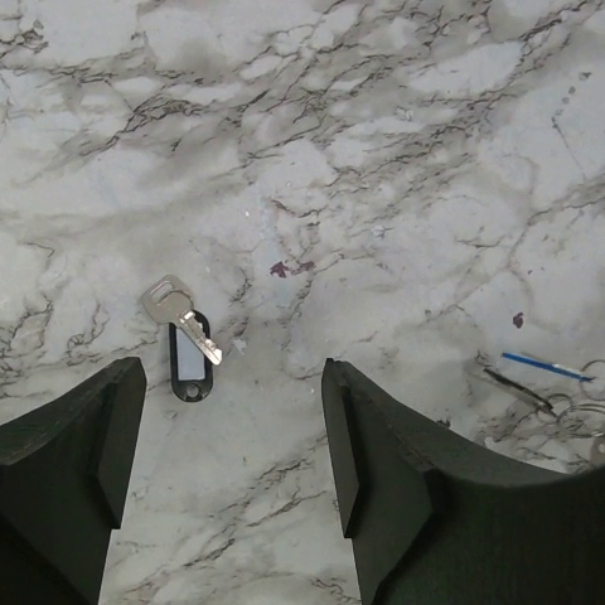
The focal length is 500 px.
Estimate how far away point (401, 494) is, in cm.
7.6
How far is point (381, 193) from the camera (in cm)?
28.0
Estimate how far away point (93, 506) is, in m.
0.104
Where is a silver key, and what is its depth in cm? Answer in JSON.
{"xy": [168, 303], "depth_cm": 25.9}
